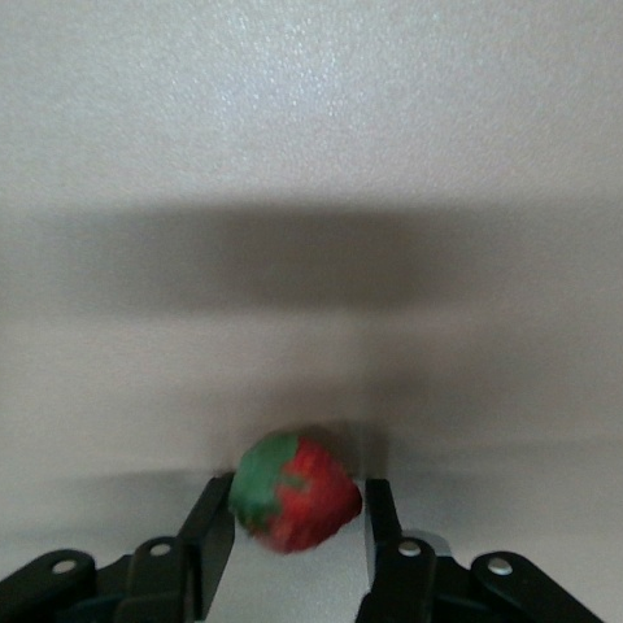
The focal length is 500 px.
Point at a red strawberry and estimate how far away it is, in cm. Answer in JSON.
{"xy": [292, 499], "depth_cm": 13.1}
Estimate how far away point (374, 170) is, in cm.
12.7
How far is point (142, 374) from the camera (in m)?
0.14
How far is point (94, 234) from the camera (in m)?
0.13
